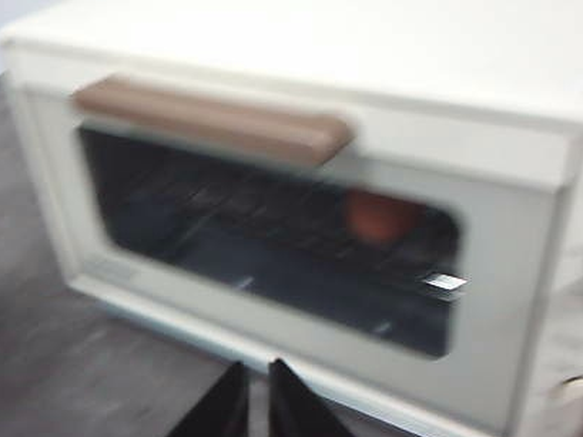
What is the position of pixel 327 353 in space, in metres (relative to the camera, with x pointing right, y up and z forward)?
(0.019, -0.075, 0.354)

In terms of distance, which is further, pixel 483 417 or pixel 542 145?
pixel 483 417

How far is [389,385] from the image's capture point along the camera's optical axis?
34.0 centimetres

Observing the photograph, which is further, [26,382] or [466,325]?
[26,382]

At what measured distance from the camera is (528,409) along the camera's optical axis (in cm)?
29.5

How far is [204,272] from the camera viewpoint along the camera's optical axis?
377mm

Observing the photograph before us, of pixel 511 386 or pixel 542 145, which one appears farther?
pixel 511 386

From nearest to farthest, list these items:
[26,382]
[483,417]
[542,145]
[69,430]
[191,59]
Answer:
1. [542,145]
2. [191,59]
3. [483,417]
4. [69,430]
5. [26,382]

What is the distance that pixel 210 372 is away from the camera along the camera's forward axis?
40.0 centimetres

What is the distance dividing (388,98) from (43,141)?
0.723 feet

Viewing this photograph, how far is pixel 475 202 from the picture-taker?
25.5cm

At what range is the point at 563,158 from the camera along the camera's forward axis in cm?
22.8

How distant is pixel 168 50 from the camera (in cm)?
29.8

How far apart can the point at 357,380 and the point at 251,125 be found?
164 millimetres

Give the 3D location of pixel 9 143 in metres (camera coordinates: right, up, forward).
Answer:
(-0.306, 0.082, 0.684)

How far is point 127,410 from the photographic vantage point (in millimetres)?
377

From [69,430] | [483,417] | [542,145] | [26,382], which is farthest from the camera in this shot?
[26,382]

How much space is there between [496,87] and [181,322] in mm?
245

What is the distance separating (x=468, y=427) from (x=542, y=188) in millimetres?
146

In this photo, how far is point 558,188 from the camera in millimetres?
234

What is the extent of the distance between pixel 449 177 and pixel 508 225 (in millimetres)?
29

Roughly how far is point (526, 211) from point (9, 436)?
12.04 inches

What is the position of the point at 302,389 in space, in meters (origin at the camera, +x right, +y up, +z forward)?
(0.002, -0.028, 0.107)
